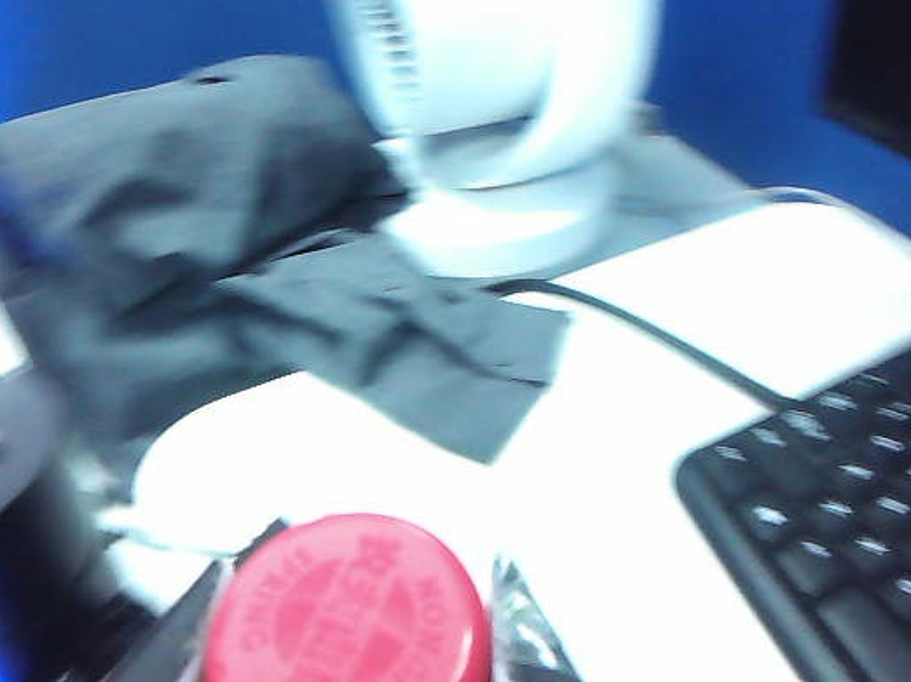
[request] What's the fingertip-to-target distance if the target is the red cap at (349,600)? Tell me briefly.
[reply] The distance separating the red cap at (349,600) from the fingertips is 0.010 m.
